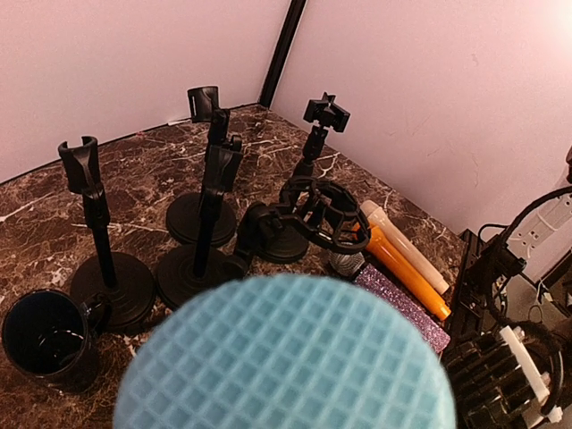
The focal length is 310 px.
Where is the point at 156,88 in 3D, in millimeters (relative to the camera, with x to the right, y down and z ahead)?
(-268, -281, 601)

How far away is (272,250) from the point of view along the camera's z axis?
45.8 centimetres

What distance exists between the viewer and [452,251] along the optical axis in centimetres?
63.4

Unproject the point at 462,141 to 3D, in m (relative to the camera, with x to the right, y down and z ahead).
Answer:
(0.459, -0.185, 0.656)

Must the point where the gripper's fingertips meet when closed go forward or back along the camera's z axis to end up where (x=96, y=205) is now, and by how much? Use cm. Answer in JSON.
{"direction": "forward", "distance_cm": 14.4}

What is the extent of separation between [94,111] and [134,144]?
0.364ft

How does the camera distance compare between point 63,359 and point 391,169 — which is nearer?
point 63,359

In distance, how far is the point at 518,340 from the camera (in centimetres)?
8.9

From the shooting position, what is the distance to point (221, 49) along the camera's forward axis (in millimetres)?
674

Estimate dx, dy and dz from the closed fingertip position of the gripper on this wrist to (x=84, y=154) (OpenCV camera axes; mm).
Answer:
(-175, -109, 140)

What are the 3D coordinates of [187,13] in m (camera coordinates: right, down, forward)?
(-0.191, -0.423, 0.528)

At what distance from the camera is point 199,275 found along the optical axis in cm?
37.5

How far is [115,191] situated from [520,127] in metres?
0.866

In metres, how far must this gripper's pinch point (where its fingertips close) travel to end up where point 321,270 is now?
0.391

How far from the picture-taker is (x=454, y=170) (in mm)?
699

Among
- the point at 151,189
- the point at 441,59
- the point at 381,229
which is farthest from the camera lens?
the point at 441,59

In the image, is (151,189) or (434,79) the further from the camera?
(434,79)

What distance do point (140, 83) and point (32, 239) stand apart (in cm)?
38.5

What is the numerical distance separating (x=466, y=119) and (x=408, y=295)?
46.2cm

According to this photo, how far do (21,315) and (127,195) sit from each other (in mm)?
285

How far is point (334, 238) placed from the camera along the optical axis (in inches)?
10.14

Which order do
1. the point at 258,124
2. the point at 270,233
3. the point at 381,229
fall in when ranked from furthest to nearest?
the point at 258,124, the point at 381,229, the point at 270,233

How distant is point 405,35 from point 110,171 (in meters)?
0.734

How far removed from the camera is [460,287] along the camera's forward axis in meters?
0.539

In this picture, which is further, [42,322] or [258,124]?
[258,124]

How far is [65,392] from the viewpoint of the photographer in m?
0.232

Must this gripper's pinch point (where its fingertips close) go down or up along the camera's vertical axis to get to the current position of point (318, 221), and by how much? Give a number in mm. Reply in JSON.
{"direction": "up", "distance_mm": 49}
